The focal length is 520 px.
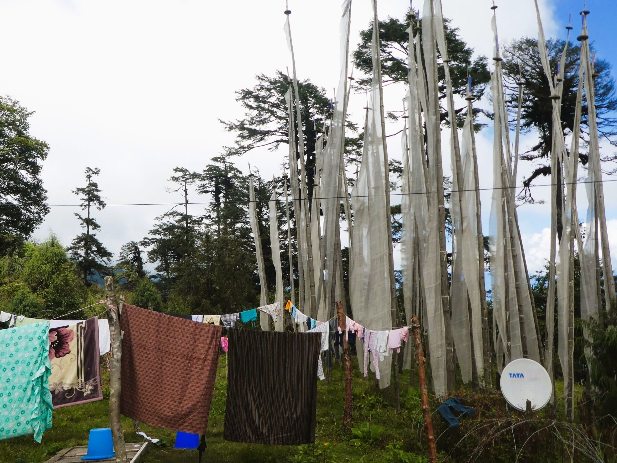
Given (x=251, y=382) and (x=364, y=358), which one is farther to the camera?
(x=364, y=358)

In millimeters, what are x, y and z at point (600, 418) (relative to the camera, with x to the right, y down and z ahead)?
(3120, 2002, 5800)

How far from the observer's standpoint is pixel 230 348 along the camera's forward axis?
5.30 metres

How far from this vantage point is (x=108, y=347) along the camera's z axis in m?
6.32

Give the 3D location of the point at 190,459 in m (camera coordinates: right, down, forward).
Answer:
(-1.29, 2.48, 5.68)

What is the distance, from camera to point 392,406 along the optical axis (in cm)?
827

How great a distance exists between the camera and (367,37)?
14.6m

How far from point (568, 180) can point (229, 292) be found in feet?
33.1

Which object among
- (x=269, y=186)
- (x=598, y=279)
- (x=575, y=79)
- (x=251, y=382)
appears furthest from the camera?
(x=269, y=186)

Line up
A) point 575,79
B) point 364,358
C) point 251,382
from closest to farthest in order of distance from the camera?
1. point 251,382
2. point 364,358
3. point 575,79

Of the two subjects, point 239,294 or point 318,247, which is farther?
point 239,294

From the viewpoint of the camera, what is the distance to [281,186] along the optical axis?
18428 millimetres

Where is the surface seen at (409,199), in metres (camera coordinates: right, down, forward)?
(1.68, -0.53, 8.75)

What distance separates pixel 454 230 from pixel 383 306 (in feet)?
5.63

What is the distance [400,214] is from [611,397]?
10.1 meters

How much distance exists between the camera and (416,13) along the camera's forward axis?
13.8 meters

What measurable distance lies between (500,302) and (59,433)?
6550 mm

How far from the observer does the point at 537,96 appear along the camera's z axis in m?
13.9

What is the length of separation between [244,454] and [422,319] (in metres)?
5.34

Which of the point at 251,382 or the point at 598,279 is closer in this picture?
the point at 251,382

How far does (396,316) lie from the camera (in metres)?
8.03

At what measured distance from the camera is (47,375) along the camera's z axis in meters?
4.50

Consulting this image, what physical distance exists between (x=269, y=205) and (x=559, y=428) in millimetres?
10461
